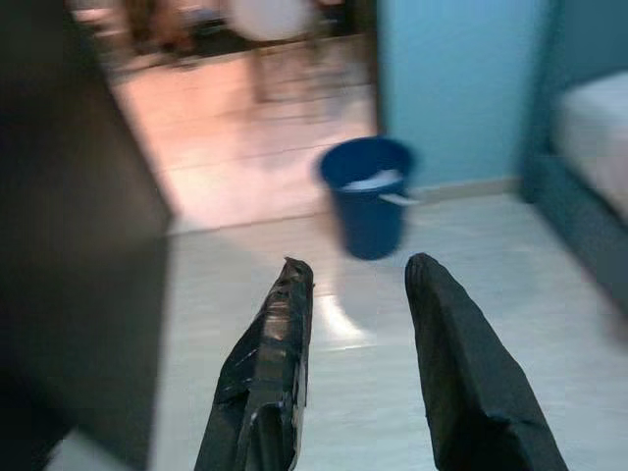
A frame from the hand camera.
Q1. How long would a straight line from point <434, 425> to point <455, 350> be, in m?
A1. 0.015 m.

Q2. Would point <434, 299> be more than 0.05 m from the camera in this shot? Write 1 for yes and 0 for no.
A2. 1

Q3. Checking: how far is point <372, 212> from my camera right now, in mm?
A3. 1050 mm.

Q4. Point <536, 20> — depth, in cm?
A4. 100.9 cm.

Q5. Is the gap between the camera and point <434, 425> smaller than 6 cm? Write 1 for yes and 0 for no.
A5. 0

